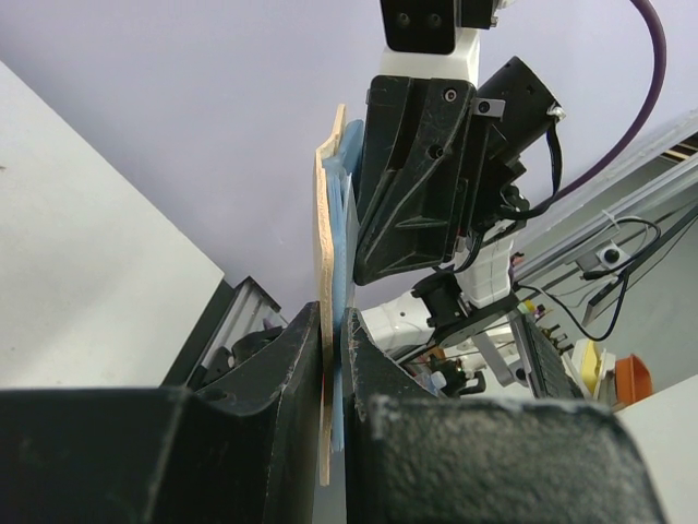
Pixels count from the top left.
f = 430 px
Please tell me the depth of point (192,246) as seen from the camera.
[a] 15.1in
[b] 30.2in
[b]
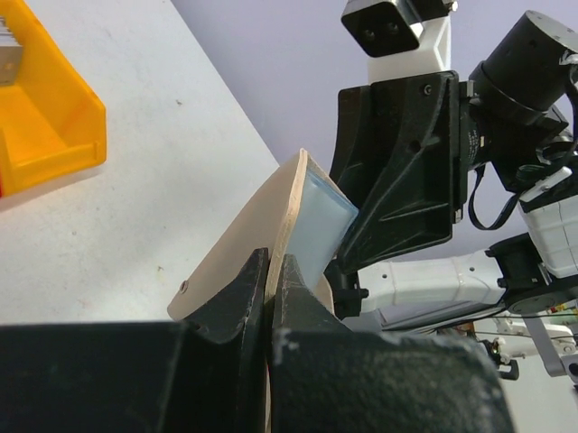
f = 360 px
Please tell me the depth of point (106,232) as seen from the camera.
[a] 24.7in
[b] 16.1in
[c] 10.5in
[b]
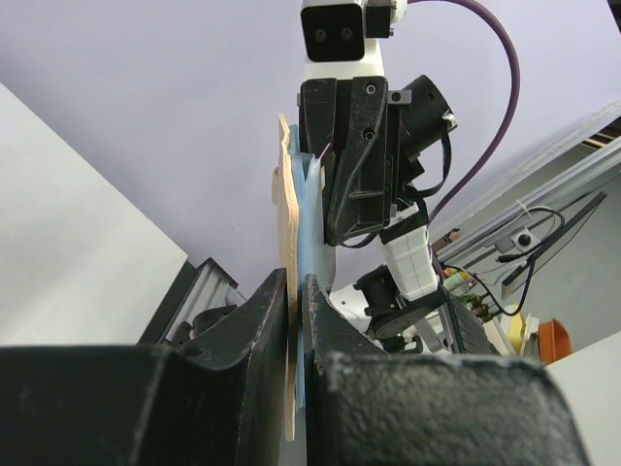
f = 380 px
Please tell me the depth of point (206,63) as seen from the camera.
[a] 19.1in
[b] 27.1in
[b]
